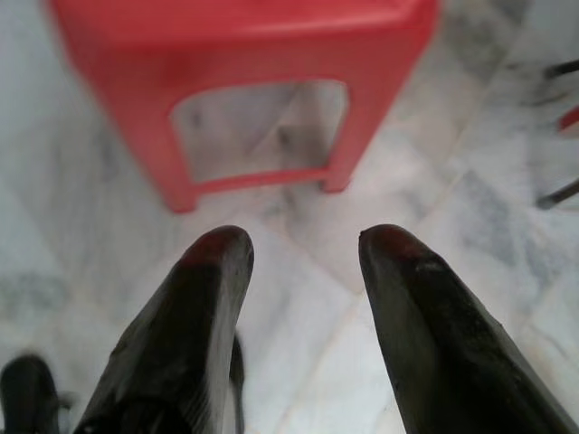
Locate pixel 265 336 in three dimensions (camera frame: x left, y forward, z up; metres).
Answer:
(0.040, 0.619, -0.210)

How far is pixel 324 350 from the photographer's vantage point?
62.5 centimetres

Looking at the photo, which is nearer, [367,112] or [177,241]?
[367,112]

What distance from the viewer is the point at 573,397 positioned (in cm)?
65.9

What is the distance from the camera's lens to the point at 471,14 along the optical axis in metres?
0.832

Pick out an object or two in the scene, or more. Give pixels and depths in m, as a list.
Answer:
- red stool (252, 55): 0.227 m

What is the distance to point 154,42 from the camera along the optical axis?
218 mm

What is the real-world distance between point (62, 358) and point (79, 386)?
5.2 cm

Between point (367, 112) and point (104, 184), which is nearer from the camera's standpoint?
point (367, 112)

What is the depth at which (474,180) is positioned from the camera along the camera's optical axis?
71.4 cm

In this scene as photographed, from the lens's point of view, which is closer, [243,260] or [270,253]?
[243,260]

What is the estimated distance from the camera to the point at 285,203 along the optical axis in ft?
2.145

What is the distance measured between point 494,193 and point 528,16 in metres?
0.462

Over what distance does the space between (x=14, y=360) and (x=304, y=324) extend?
465 mm

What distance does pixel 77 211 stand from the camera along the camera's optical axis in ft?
2.025

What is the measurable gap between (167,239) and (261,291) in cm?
18.3

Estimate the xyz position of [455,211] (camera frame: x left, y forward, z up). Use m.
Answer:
(-0.315, 0.686, 0.004)

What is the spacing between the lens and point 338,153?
0.462 metres
